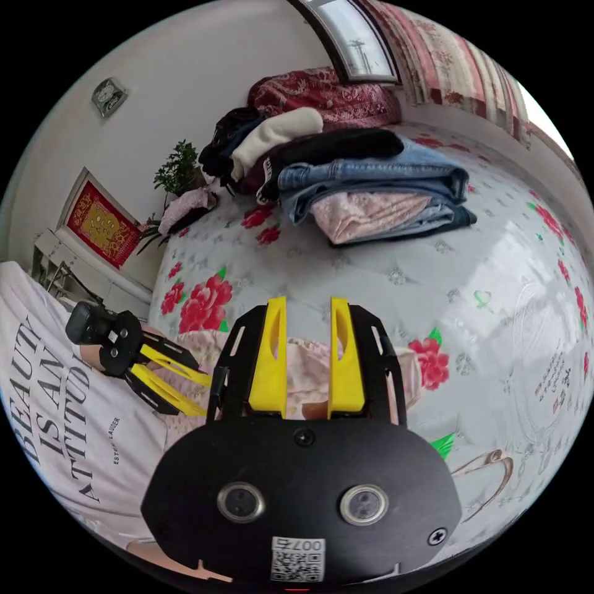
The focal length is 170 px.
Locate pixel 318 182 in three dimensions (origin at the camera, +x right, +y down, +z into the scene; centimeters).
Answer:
(2.9, -17.3, 21.4)

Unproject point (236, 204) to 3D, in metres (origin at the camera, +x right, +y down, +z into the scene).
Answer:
(-0.273, -0.432, 0.659)

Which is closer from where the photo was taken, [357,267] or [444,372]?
[444,372]

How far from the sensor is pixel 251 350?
0.264 feet

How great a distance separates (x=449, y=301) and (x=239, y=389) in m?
0.31

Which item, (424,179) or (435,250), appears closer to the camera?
(424,179)

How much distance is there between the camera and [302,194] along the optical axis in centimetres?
23.0

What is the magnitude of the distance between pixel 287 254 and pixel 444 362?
364mm

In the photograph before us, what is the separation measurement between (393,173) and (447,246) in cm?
19.1

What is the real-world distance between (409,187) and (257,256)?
35.8 cm

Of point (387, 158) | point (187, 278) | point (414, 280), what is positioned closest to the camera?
point (387, 158)

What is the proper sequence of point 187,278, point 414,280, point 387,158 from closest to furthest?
1. point 387,158
2. point 414,280
3. point 187,278

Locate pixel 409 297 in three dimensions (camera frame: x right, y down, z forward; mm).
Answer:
(180, -10, 248)

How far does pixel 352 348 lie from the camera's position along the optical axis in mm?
79

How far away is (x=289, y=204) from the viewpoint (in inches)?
9.82

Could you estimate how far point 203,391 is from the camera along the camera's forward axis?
0.28 metres

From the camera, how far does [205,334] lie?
32.7 centimetres

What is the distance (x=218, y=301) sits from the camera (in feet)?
1.29

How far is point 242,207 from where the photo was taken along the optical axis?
0.61 m

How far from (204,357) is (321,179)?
0.38 meters

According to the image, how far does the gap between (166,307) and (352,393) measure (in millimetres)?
620

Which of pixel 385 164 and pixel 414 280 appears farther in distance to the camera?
pixel 414 280

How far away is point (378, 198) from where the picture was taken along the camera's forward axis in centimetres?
20.9
